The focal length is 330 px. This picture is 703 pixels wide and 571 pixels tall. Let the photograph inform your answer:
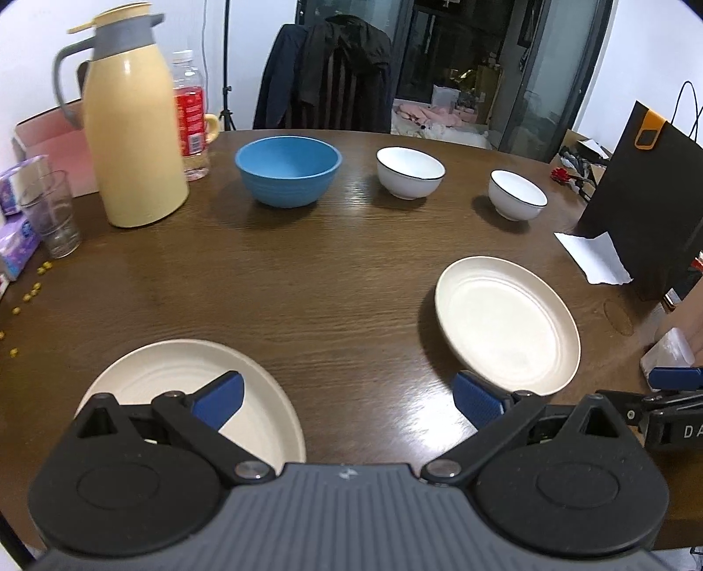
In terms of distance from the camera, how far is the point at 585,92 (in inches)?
72.86

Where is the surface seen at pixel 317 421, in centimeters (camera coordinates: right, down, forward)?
(-2.7, 11.1, 26.8)

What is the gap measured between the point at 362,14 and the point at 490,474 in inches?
108.95

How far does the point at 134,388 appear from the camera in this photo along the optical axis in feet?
0.78

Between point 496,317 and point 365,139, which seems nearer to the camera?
point 496,317

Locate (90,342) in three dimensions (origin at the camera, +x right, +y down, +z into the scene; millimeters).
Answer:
(-281, 54, 274)

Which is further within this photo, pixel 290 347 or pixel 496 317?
pixel 496 317

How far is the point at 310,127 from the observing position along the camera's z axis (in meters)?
1.27

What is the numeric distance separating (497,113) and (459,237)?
373.3 centimetres

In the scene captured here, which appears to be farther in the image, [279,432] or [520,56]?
[520,56]

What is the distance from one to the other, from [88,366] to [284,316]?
0.736ft

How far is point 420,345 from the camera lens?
0.34 m

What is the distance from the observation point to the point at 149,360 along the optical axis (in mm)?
250

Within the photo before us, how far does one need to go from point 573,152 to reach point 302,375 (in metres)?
2.94

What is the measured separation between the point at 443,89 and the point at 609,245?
3.61 m

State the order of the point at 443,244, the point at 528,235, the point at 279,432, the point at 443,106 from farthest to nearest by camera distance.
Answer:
1. the point at 443,106
2. the point at 528,235
3. the point at 443,244
4. the point at 279,432

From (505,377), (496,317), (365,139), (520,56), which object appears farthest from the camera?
(520,56)

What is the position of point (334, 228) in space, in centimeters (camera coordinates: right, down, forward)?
(-2.0, -8.9, 44.7)

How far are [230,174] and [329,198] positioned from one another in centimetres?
18.9

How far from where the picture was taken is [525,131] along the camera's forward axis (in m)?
2.31

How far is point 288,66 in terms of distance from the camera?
3.391 ft

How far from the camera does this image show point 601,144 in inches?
85.96

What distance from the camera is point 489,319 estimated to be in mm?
364
